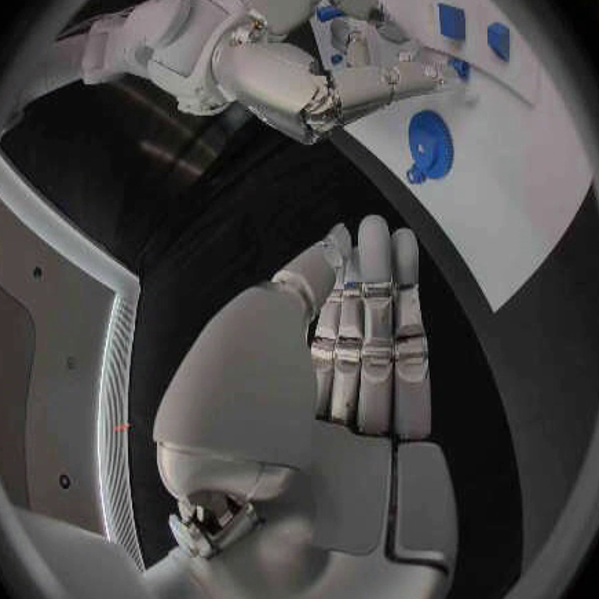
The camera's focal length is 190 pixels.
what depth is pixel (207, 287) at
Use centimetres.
The depth is 95.4 centimetres.
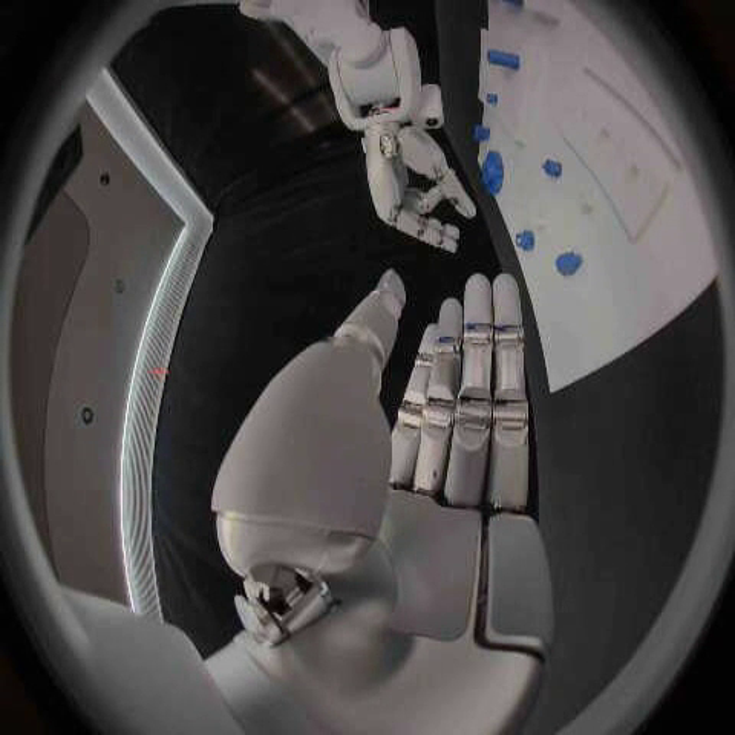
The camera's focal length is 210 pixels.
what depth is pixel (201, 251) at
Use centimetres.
The depth is 117.2 centimetres.
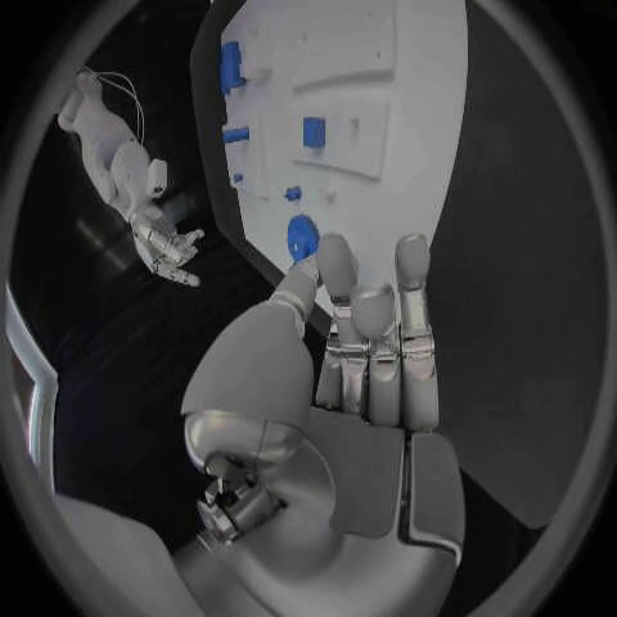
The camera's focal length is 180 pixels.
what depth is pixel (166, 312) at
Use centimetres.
The depth is 84.8 centimetres.
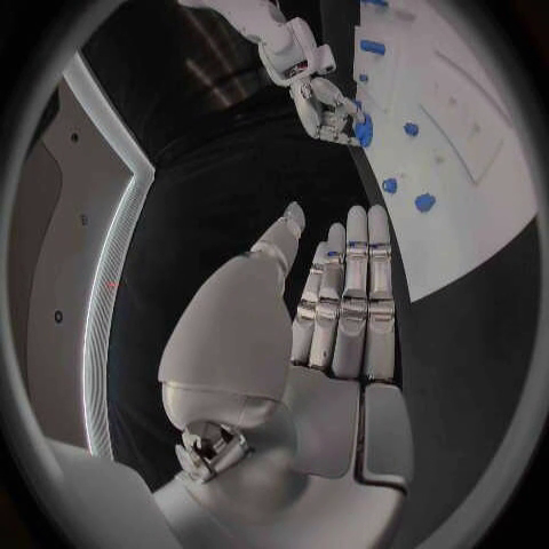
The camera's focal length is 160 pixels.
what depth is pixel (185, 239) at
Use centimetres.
The depth is 86.3 centimetres.
